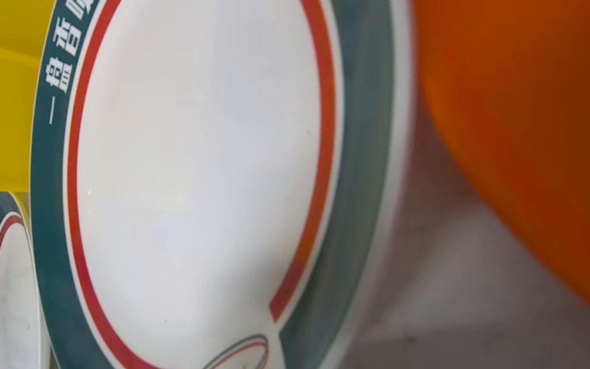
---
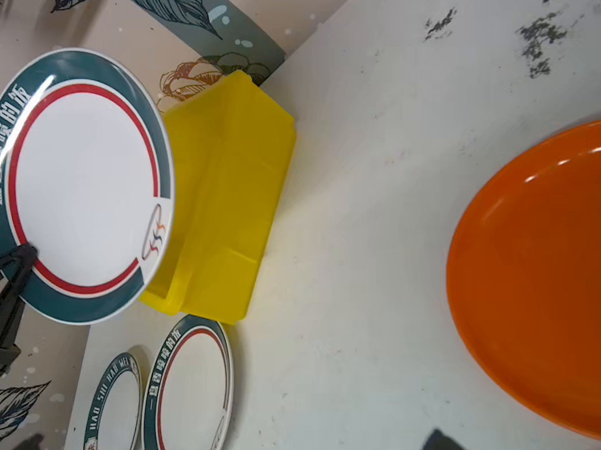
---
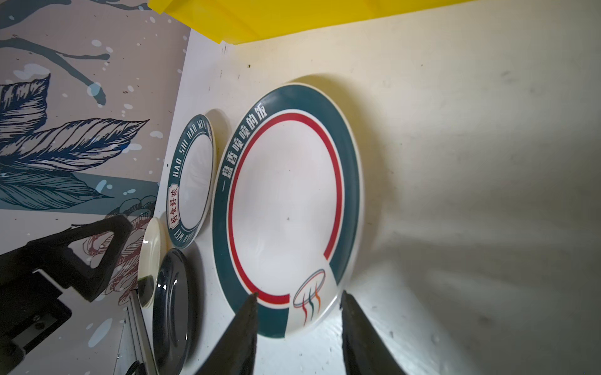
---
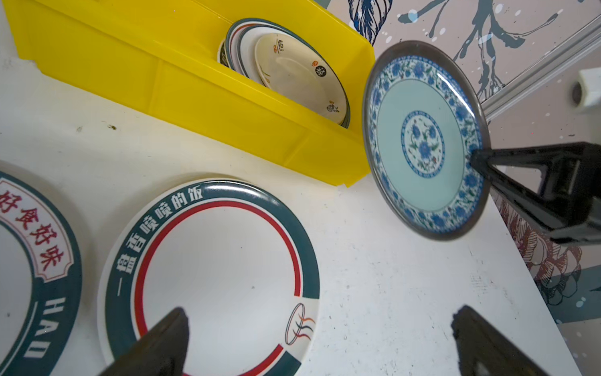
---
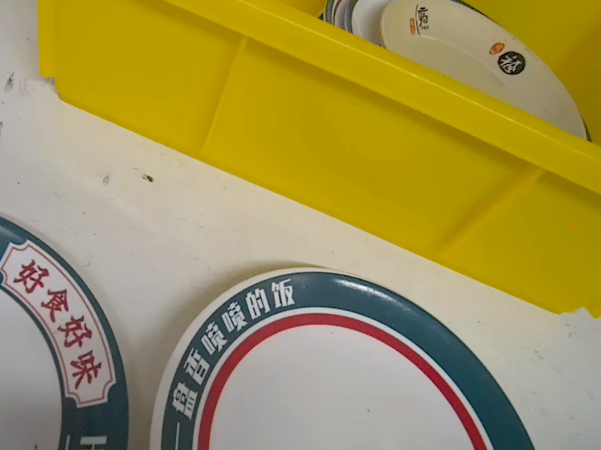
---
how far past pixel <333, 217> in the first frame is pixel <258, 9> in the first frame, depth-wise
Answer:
2.4 centimeters
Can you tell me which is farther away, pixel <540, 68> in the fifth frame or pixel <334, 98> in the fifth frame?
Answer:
pixel <540, 68> in the fifth frame
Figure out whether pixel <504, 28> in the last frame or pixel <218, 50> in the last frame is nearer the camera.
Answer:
pixel <218, 50> in the last frame
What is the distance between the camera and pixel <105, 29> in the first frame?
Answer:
16.9 centimeters
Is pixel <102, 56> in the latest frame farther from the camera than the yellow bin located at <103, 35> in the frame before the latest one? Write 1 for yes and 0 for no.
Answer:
1
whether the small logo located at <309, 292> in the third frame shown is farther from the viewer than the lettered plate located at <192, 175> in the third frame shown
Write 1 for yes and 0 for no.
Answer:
0
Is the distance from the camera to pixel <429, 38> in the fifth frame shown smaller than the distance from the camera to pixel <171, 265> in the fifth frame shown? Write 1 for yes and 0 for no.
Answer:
0
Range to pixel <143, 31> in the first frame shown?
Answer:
15.6 centimeters
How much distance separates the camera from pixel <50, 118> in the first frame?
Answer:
18.4 centimeters
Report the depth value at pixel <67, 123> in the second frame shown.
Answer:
27.9 centimeters
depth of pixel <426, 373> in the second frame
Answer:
26.6 centimeters
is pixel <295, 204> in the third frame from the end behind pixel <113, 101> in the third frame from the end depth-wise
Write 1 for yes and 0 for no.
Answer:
0
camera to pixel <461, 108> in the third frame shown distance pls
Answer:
9.8 centimeters
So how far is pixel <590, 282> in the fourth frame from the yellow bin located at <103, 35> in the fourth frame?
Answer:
88.2 centimeters
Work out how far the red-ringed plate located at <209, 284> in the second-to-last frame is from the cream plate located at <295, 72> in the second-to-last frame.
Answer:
28.8 centimeters
